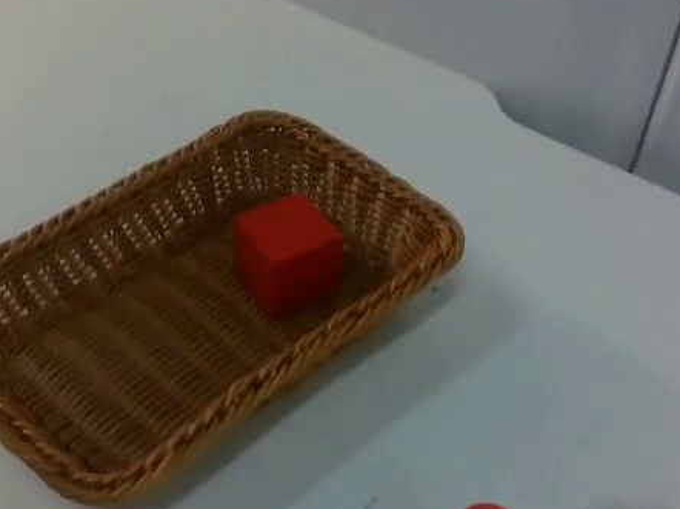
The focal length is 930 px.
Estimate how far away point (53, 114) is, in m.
0.775
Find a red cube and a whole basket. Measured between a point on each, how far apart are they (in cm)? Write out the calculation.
Red cube: pixel (286, 243), depth ≈ 56.2 cm
Whole basket: pixel (106, 342), depth ≈ 59.0 cm
Difference in the image plane ≈ 12.6 cm
Depth difference = 59.0 − 56.2 = 2.8 cm
Straight-line distance = √(difference in the image plane² + depth difference²) = √(12.6² + 2.8²) = 12.9 cm
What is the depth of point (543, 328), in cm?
60.2
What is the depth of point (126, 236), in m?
0.614
